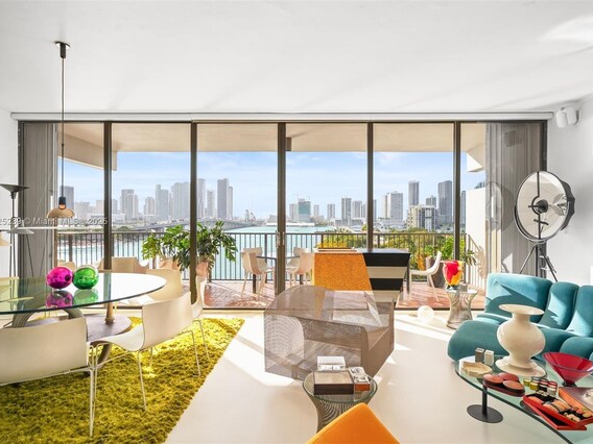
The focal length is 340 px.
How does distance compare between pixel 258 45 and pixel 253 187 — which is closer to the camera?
pixel 258 45

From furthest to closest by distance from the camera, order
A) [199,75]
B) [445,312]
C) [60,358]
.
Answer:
[445,312]
[199,75]
[60,358]

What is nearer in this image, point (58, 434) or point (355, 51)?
point (58, 434)

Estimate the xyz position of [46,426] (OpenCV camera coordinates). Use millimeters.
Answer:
(-1568, 1289, 2173)

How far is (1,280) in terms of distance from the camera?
127 inches

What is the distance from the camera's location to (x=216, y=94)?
3.94m

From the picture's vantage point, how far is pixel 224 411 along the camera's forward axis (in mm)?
2357

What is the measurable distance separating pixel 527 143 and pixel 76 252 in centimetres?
668

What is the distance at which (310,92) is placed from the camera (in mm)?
3819

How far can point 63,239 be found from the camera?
5.07 metres

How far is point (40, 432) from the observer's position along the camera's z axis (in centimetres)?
213

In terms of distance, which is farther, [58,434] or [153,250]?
[153,250]

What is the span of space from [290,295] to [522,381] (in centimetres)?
174

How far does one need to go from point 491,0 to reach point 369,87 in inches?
60.9

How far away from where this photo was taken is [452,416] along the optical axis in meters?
2.24

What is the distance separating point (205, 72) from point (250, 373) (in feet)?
9.37

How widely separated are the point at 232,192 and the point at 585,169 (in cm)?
452

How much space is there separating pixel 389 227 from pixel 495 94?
6.88ft

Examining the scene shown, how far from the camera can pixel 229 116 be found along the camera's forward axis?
4.63 meters

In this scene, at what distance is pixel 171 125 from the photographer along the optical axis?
4.87 m

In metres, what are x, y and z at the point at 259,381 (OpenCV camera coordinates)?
(-0.30, 1.31, 2.77)

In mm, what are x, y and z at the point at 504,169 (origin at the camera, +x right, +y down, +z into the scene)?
(2927, -740, 4631)

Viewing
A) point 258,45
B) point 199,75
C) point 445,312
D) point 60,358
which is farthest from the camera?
point 445,312
